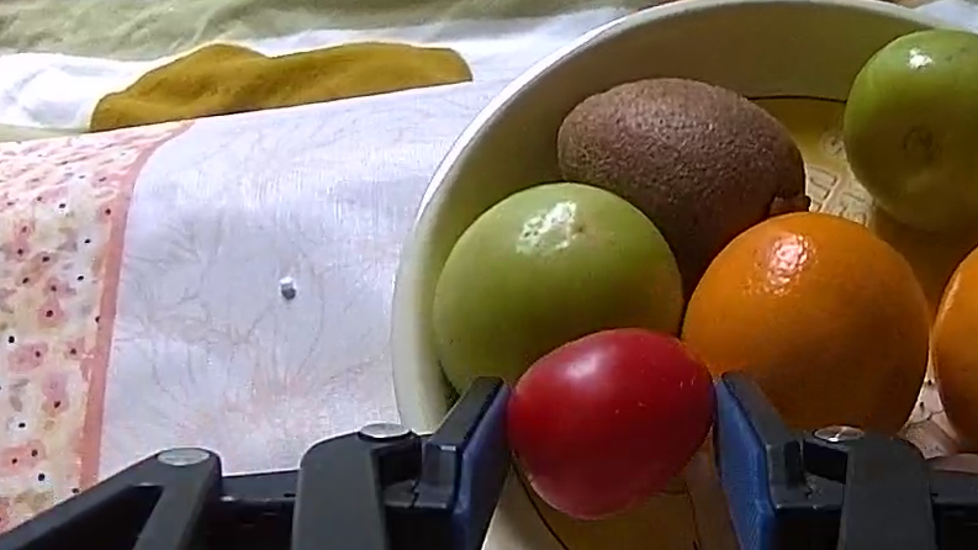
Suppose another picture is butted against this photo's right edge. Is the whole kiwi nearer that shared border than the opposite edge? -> yes
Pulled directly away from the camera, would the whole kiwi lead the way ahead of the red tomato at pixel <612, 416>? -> yes
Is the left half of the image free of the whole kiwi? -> yes
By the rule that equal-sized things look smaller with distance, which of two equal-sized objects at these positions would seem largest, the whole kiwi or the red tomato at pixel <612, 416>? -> the red tomato
